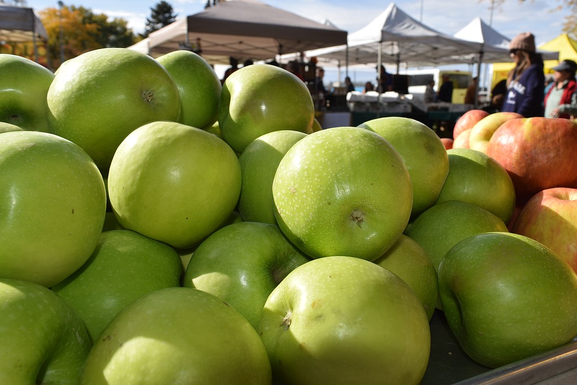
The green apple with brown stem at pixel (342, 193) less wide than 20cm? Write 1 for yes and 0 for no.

1

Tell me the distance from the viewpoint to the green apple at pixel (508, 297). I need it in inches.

10.5in.

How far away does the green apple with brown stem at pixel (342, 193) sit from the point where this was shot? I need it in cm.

27.1cm.

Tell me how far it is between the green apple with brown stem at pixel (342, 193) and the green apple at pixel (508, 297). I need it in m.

0.103m.

